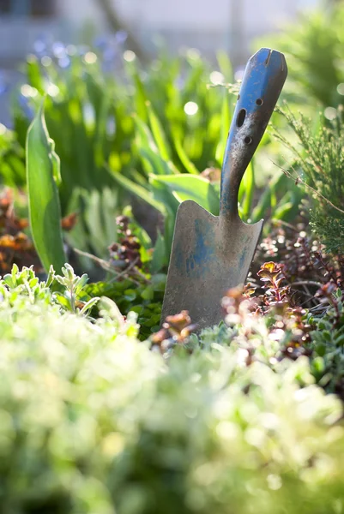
[INFO] estimated depth of the broad green leaf at pixel (44, 194): 92 cm
[INFO] nearer item, the blue trowel handle vs the spot at (33, 371): the spot at (33, 371)
[INFO] range to the garden trowel: 84 cm
